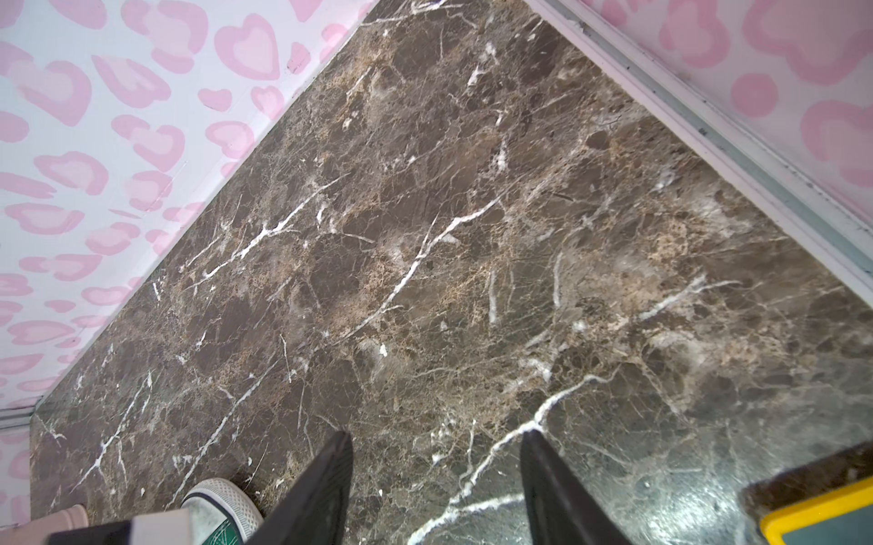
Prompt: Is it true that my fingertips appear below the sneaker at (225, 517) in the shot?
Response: no

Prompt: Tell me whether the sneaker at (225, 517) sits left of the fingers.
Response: yes

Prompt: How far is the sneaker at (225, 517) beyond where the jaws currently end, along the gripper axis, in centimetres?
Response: 11.6 cm

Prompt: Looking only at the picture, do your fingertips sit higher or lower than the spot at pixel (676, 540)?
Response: higher

